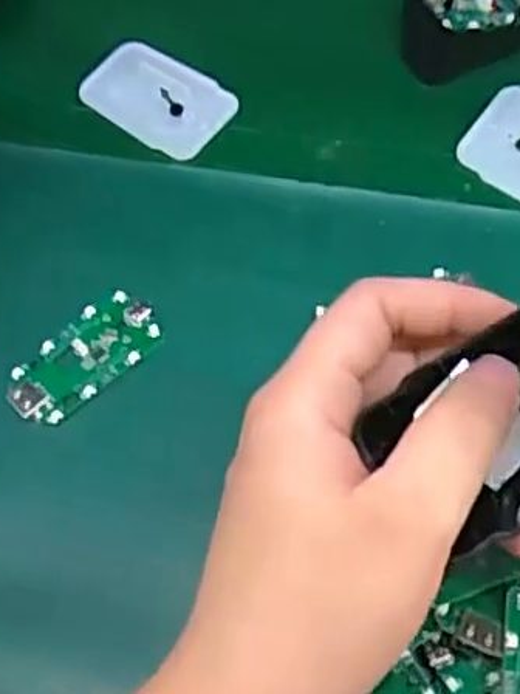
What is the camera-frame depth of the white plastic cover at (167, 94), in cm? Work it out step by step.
Edges: (102, 61), (215, 136)
True size parallel to the image plane ≈ 6.3 cm
Size in the image = √((215 - 102)² + (136 - 61)²) = 136 px
Focal length ≈ 910 px
Distance from the camera = focal length × true size / size in the image = 910 × 6.3 / 136 = 42.2 cm
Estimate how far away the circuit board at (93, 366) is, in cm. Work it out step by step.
Edges: (17, 413), (149, 304)
True size parallel to the image plane ≈ 6.8 cm
Size in the image = √((149 - 17)² + (413 - 304)²) = 171 px
Distance from the camera = focal length × true size / size in the image = 910 × 6.8 / 171 = 36.2 cm
